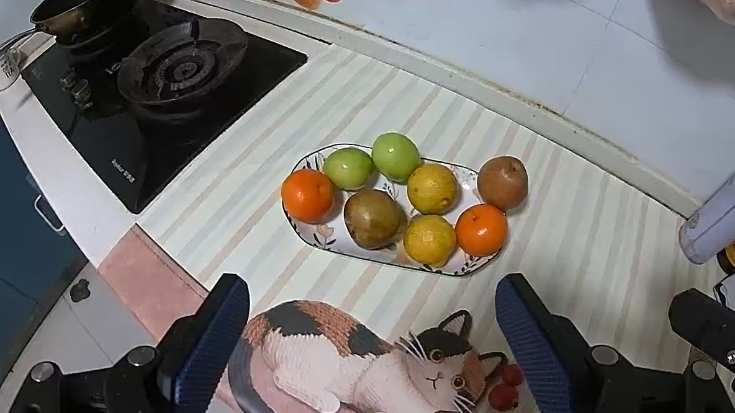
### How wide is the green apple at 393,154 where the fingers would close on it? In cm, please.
5.9

